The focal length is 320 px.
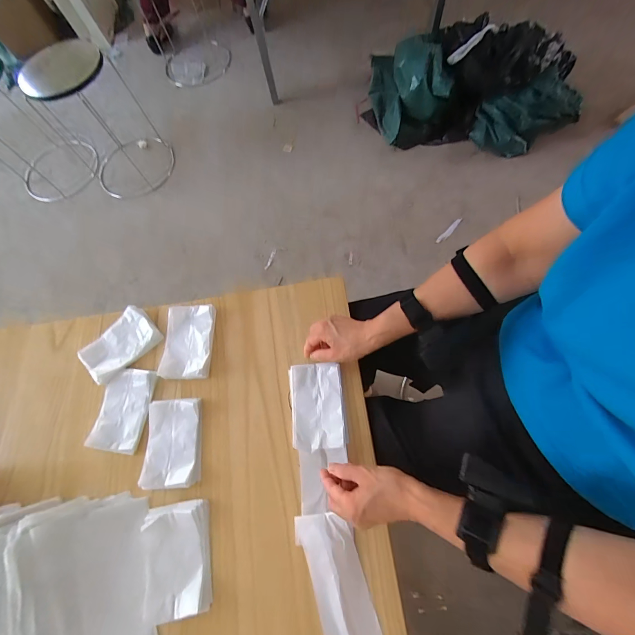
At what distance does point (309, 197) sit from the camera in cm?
121.2

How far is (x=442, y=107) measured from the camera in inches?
45.17

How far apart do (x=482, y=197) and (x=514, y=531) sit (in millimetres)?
1111

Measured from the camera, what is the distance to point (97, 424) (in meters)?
0.514

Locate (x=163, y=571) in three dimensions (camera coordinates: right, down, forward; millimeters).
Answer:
(-212, 349, 443)

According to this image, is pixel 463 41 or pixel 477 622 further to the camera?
pixel 463 41

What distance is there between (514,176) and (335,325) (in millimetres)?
1087

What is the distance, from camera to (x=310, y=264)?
116.2 cm

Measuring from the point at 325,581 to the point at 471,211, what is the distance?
3.712 feet

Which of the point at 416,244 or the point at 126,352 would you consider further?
the point at 416,244

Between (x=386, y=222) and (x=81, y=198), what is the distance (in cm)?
117.1

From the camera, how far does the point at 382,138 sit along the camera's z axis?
127.8 centimetres

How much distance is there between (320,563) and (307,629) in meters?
0.086

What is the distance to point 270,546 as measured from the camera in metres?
0.462

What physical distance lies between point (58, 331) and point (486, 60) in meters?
1.425

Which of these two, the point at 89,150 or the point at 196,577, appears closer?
the point at 196,577

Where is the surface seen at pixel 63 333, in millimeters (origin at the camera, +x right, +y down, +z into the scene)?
(-470, 29, 597)

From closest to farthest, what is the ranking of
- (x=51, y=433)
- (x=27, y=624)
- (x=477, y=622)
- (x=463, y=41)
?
1. (x=27, y=624)
2. (x=51, y=433)
3. (x=477, y=622)
4. (x=463, y=41)

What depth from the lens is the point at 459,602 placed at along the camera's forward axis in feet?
2.565

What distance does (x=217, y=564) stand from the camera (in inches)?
17.53

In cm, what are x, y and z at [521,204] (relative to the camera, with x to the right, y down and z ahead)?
(72.7, -40.2, 115.0)

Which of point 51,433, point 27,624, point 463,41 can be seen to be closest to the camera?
point 27,624

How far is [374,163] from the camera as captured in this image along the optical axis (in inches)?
47.50
